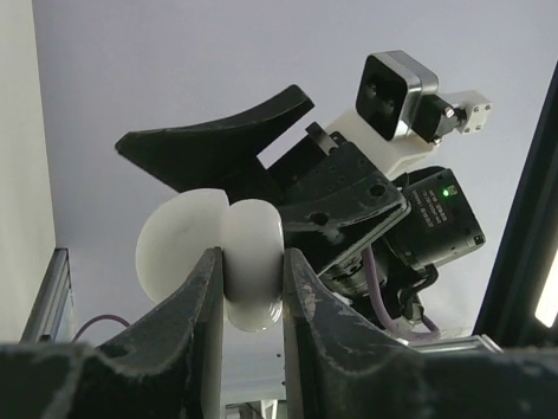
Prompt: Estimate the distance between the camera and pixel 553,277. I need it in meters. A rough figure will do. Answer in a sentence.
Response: The distance between the camera and pixel 553,277 comes out to 2.17 metres.

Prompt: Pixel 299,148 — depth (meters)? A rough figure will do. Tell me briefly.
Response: Looking through the camera, pixel 299,148 is about 0.30 metres away.

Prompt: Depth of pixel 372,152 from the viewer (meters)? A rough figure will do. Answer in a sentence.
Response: In this image, the depth of pixel 372,152 is roughly 0.28 metres.

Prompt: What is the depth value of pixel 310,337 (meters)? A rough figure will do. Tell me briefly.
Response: Looking through the camera, pixel 310,337 is about 0.08 metres away.

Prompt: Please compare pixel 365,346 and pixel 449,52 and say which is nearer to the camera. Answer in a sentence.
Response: Comparing pixel 365,346 and pixel 449,52, the smaller distance from the camera belongs to pixel 365,346.

